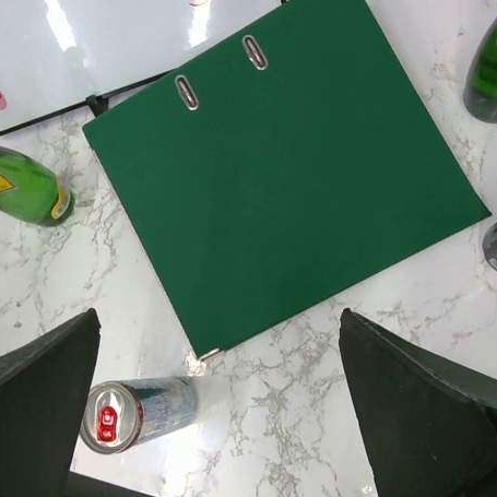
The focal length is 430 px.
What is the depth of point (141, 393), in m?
0.33
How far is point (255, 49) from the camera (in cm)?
43.1
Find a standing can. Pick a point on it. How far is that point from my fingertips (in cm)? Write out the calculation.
Where the fingertips would meet: pixel (217, 322), depth ≈ 14.9 cm
Standing can: pixel (132, 413), depth ≈ 30.9 cm
Forward = object depth − fingertip depth = 30.9 − 14.9 = 16.0 cm
Right of the fingertips ≈ -6.4 cm
Down from the fingertips ≈ 8.8 cm
Total distance = √(forward² + right² + down²) = √(16.0² + (-6.4)² + 8.8²) = 19.3 cm
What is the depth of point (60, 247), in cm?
52.0
